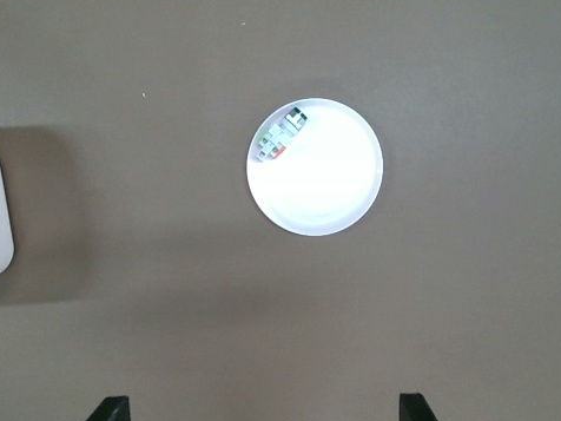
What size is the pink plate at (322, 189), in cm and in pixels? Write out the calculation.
Actual size ≈ 18.6 cm
Opposite edges: (266, 215), (363, 118)
Size in pixels = √((363 − 266)² + (215 − 118)²) = 137 px
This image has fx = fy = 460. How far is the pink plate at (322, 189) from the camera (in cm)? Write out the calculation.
Distance from the camera = focal length × actual size / size in pixels = 460 × 18.6 / 137 = 62.5 cm
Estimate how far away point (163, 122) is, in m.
0.634
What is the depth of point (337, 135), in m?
0.621
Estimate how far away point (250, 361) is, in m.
0.684
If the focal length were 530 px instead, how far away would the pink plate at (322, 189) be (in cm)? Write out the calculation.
Distance from the camera = focal length × actual size / size in pixels = 530 × 18.6 / 137 = 72.0 cm
